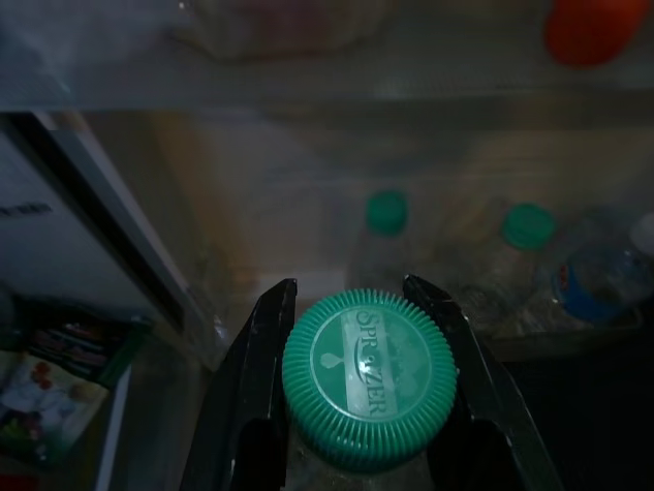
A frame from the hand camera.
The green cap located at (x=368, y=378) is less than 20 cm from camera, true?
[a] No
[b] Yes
b
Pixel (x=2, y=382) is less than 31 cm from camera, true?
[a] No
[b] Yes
a
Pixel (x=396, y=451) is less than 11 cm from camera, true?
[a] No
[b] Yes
b
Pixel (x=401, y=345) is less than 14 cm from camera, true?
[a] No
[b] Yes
b
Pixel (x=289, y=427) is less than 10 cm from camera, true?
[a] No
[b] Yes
b
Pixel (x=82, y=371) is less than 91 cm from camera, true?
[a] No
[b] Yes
b
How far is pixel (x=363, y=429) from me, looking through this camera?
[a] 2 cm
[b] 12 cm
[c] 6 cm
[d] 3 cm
c
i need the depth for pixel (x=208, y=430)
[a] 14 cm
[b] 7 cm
b
